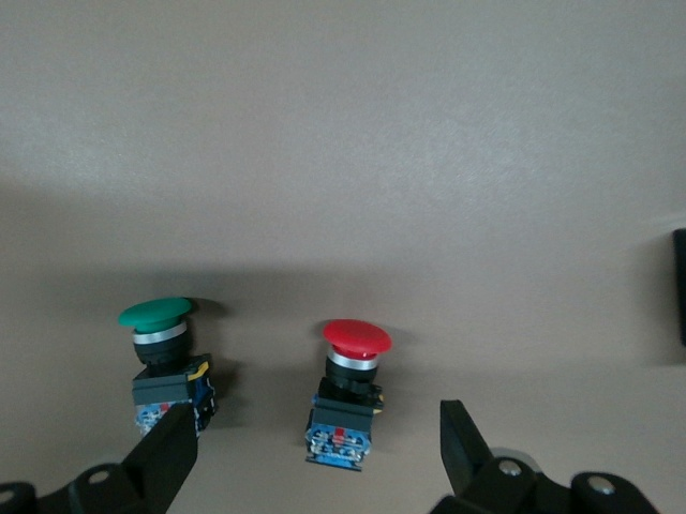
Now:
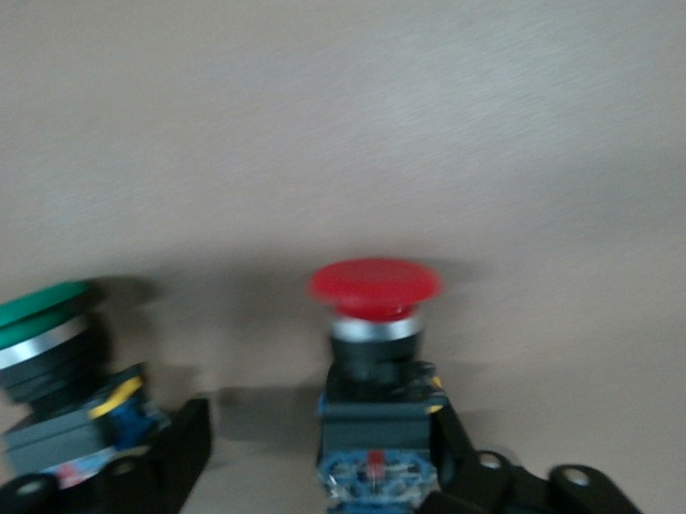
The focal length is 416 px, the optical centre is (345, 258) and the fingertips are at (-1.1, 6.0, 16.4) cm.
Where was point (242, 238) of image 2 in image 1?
[287, 292]
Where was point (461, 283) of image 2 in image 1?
[406, 344]
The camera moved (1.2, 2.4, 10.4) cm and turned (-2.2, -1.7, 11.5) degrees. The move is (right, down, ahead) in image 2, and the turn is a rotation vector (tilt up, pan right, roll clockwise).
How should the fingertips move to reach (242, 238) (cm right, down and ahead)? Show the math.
Same point in image 1: (287, 292)
Lens distortion: small
Corrected for the turn = (287, 292) rotated by (2.2, 1.7, -11.5) degrees = (306, 286)
Shift in x = 306 - 242 = 64 px
Pixels from centre = 306 - 345 = -39 px
Depth = (focal length · move right - pixels from centre · move ahead) / shift = (416 · 1.2 - (-39) · 10.4) / 64 = (499.2 - (-405.6)) / 64 = 904.8 / 64 = 14.1 cm
Right of the camera = (x - centre x) · depth / focal length = (242 - 345) · 14.1 / 416 = -3.5 cm
Down from the camera = (y - centre y) · depth / focal length = (238 - 258) · 14.1 / 416 = -0.7 cm
Offset = (right, down, depth) - fingertips = (-3.5, -0.7, 14.1) - (-1.1, 6.0, 16.4) = (-2.4, -6.7, -2.3) cm
Between the fingers? no
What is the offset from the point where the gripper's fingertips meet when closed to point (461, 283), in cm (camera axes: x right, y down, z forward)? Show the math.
Same point in image 1: (406, 344)
Lens distortion: small
Corrected for the turn = (406, 344) rotated by (2.2, 1.7, -11.5) degrees = (432, 313)
Shift in y = 313 - 283 = 30 px
Pixels from centre = 313 - 258 = 55 px
Depth = (focal length · move down - pixels from centre · move ahead) / shift = (416 · 2.4 - 55 · 10.4) / 30 = (998.4 - 572) / 30 = 426.4 / 30 = 14.2 cm
Right of the camera = (x - centre x) · depth / focal length = (461 - 345) · 14.2 / 416 = 4.0 cm
Down from the camera = (y - centre y) · depth / focal length = (283 - 258) · 14.2 / 416 = 0.9 cm
Offset = (right, down, depth) - fingertips = (4.0, 0.9, 14.2) - (-1.1, 6.0, 16.4) = (5.1, -5.1, -2.2) cm
Between the fingers? no
